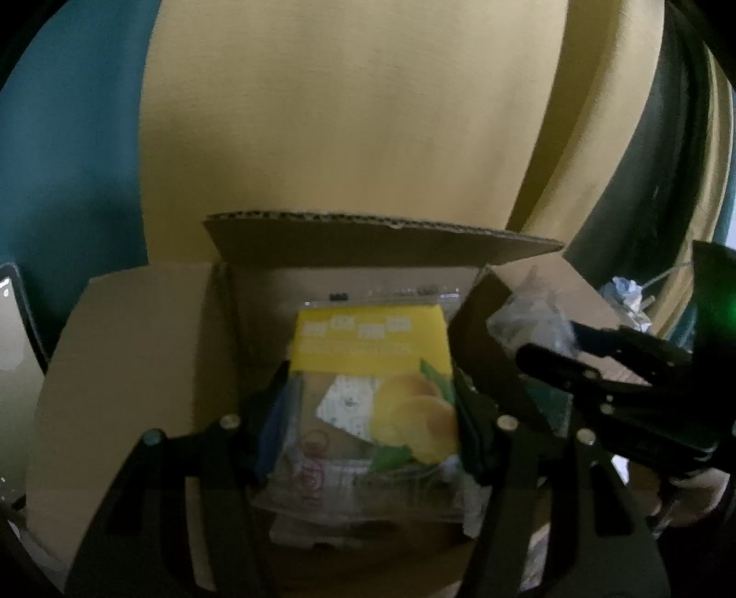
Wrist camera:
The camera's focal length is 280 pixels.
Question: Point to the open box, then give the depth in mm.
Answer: (138,350), 114 mm

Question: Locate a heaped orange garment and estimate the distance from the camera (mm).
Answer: I can't answer that: there isn't a heaped orange garment in the photo.

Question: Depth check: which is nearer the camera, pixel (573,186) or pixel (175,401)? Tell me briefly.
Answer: Pixel (175,401).

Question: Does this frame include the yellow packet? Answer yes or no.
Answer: yes

